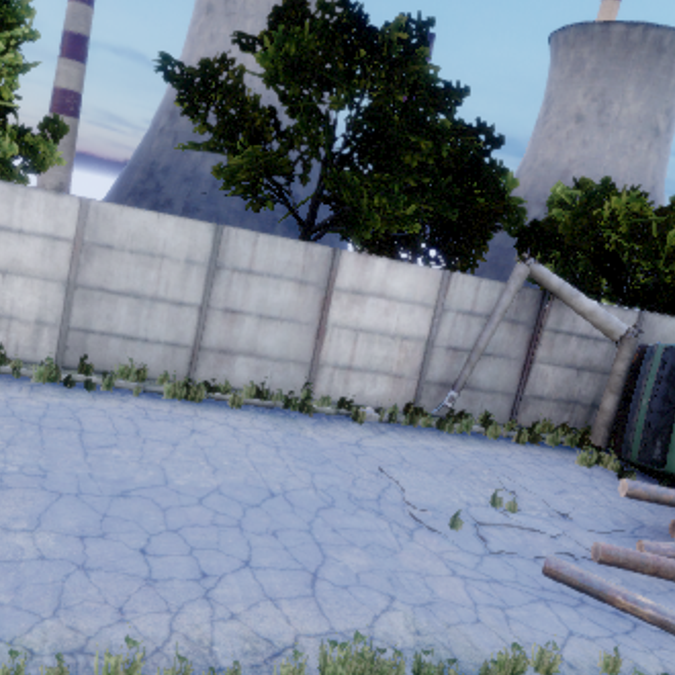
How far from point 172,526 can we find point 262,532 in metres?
1.23

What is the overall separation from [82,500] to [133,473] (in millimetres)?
1221

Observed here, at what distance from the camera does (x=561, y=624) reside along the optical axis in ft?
28.1

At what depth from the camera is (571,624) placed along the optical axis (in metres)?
8.63

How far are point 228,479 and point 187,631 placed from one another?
387 centimetres

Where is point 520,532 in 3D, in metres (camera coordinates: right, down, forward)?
(2.92, 3.16, 11.02)

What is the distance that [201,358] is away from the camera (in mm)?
14889

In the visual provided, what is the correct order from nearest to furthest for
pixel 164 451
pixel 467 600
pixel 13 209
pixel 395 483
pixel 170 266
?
1. pixel 467 600
2. pixel 164 451
3. pixel 395 483
4. pixel 13 209
5. pixel 170 266

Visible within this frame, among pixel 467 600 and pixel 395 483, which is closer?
pixel 467 600

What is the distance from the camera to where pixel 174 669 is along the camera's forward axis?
5.65 meters

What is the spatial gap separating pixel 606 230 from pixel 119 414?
16.6 metres

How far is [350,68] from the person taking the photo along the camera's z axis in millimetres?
15469

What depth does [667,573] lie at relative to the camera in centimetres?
1054

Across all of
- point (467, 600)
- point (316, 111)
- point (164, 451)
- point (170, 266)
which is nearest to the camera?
point (467, 600)

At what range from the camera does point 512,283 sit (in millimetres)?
16819

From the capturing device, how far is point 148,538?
26.4ft

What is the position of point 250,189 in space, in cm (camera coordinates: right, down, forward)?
(-255, -427, 1852)

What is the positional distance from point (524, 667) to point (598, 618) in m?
2.17

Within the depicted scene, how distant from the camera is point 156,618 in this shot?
661 cm

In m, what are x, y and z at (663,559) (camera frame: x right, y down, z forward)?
(4.95, 3.39, 10.61)

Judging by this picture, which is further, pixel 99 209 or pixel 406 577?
pixel 99 209

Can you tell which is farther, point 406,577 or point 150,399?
point 150,399

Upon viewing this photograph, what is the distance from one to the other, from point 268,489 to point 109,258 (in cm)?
651
